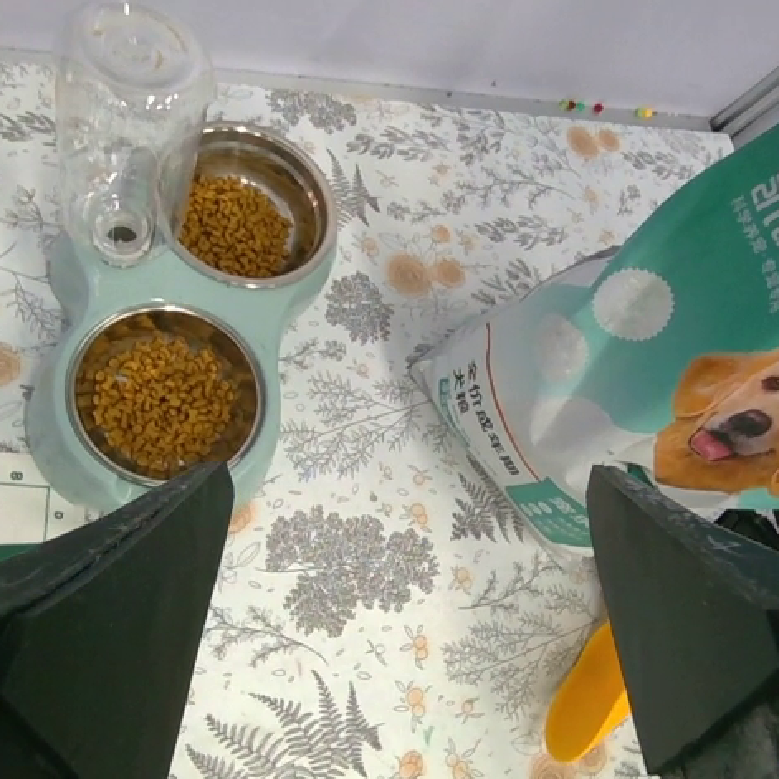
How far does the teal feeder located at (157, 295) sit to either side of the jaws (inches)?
6.5 inches to the left.
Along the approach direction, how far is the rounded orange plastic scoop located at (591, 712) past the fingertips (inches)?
2.6 inches.
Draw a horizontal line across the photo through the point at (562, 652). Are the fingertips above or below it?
Above.
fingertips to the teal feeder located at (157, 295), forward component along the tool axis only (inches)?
10.2 inches.
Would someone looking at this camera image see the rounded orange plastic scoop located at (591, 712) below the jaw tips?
Yes.
